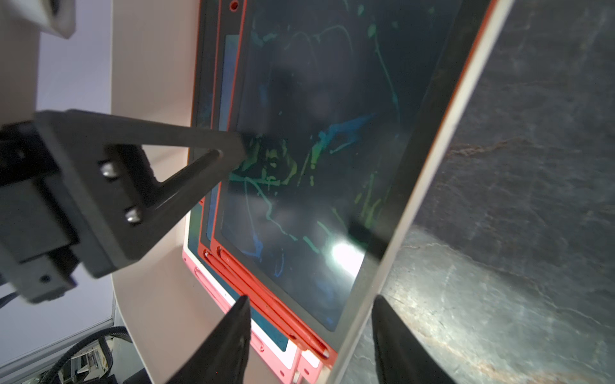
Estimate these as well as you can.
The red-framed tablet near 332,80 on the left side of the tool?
No
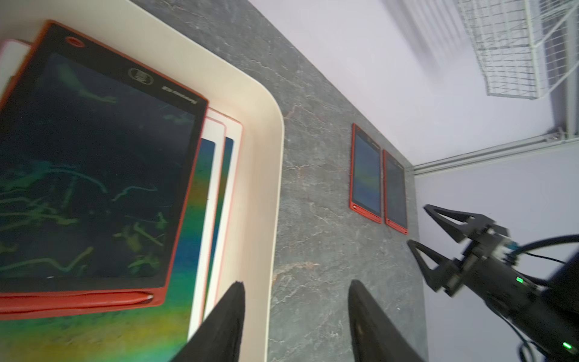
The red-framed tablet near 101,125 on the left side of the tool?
Yes
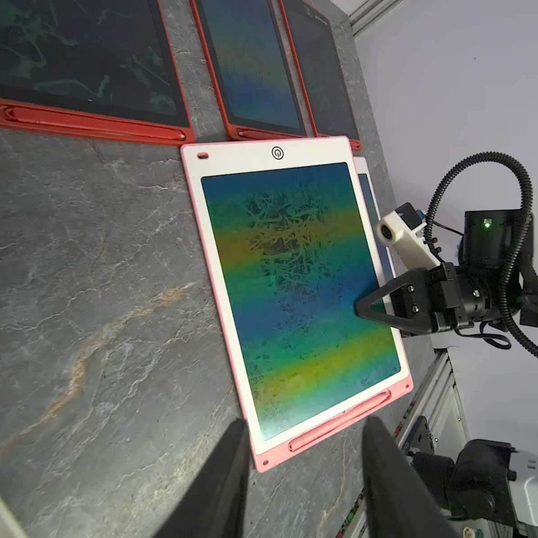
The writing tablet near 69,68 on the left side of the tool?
Yes
